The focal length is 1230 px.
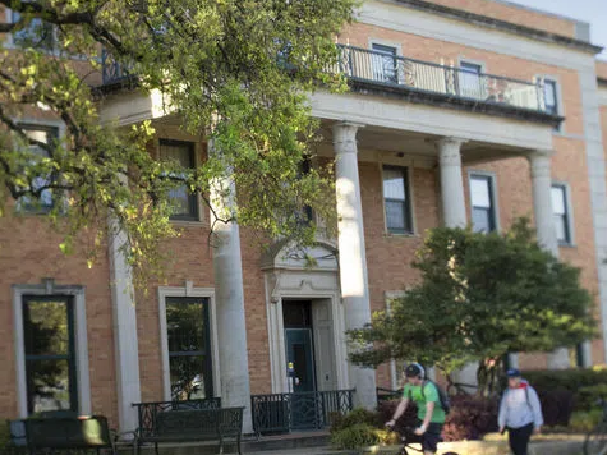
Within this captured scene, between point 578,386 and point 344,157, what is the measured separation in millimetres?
8680

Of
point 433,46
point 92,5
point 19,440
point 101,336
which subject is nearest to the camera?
point 92,5

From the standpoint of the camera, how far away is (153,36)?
1573 cm

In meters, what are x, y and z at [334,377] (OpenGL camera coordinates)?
(0.78, -3.84, -31.51)

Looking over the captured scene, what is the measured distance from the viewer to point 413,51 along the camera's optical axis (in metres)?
34.8

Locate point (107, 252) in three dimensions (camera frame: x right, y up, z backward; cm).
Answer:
(-402, -51, -2512)

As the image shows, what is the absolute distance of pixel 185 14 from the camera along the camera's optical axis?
52.7 feet

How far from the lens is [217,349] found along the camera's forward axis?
2824cm

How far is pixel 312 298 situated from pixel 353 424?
6176 mm

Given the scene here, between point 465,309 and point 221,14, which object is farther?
point 465,309

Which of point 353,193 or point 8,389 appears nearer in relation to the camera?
point 8,389

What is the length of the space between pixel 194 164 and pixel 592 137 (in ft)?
60.0

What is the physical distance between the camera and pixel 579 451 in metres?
24.1

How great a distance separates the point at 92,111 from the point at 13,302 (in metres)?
7.80

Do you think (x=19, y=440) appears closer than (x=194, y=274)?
Yes

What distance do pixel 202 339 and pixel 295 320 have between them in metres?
3.90

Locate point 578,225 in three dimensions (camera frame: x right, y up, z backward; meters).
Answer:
(8.92, 0.06, -40.19)

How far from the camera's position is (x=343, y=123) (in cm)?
2824

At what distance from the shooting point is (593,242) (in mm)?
40747

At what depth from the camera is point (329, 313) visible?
31.8 metres

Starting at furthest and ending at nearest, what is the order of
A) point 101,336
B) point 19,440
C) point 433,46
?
1. point 433,46
2. point 101,336
3. point 19,440

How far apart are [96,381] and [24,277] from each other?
8.93ft

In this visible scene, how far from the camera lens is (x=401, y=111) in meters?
29.9
